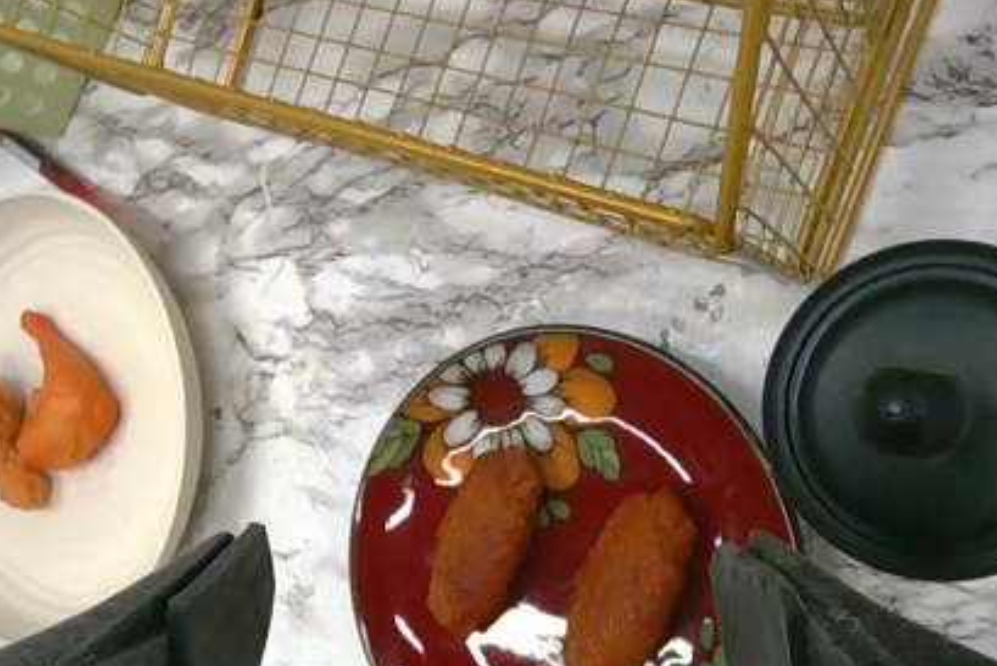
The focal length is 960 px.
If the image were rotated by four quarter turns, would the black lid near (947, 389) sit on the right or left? Right
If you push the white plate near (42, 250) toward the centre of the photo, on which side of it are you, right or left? Left
